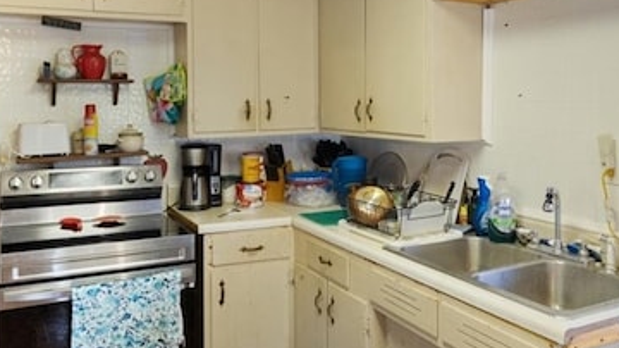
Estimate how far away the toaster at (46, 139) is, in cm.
274.8
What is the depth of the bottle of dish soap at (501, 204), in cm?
226.4
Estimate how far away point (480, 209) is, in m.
2.381
